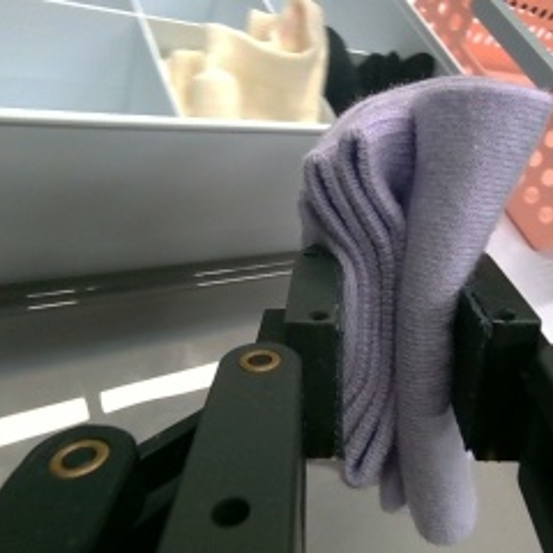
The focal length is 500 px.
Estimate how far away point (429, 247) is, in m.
0.086
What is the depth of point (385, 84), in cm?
21.9
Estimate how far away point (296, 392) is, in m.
0.065
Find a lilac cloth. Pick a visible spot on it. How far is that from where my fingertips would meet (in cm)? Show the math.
Where the fingertips would meet: at (383, 285), depth ~ 11.2 cm
Lilac cloth: at (415, 164), depth ~ 8.7 cm
Ahead = object depth - fingertip depth = 8.7 - 11.2 = -2.5 cm
Right of the fingertips ~ 0.4 cm
Down from the fingertips ~ -2.1 cm
Distance = sqrt(ahead**2 + right**2 + down**2) = sqrt((-2.5)**2 + 0.4**2 + (-2.1)**2) = 3.3 cm
